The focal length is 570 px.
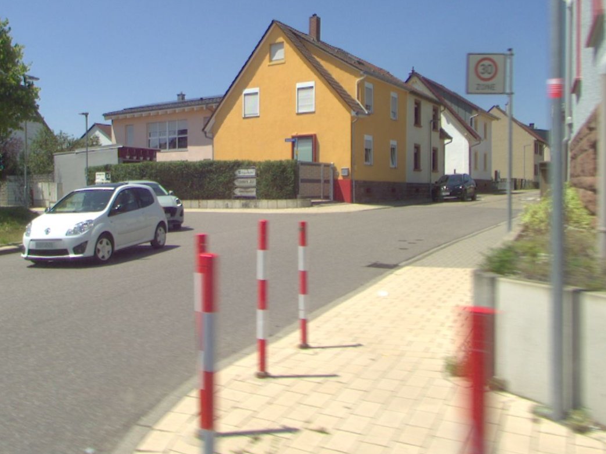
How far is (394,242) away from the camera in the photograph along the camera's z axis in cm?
1358

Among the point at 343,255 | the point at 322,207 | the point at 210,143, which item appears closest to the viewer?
the point at 343,255

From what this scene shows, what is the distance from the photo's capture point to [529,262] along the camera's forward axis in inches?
189

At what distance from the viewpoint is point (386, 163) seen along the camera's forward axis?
111 ft

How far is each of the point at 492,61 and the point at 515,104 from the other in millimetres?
705

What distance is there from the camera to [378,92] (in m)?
32.5

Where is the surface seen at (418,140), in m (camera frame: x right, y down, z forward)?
(7.35, -5.48, 38.61)

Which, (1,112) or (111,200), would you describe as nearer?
(111,200)

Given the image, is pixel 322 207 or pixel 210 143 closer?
pixel 322 207

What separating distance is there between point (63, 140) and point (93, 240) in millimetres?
35496

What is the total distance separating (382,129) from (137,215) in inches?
928

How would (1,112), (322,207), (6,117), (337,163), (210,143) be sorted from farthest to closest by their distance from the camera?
(210,143), (337,163), (322,207), (6,117), (1,112)

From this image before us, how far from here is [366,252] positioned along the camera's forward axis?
39.2ft

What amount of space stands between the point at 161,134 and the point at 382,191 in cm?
1655

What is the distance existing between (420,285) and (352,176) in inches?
860

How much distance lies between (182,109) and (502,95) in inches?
1252

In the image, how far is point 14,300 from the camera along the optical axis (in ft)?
22.7

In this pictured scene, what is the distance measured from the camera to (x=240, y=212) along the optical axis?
2481 centimetres

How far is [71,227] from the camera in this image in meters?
9.94

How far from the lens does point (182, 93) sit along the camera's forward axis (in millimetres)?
44289

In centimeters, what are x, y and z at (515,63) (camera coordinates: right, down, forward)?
(313, -237, 901)

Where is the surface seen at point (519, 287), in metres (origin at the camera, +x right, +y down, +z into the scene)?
(1.32, 0.36, 3.83)

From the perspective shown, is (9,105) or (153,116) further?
(153,116)
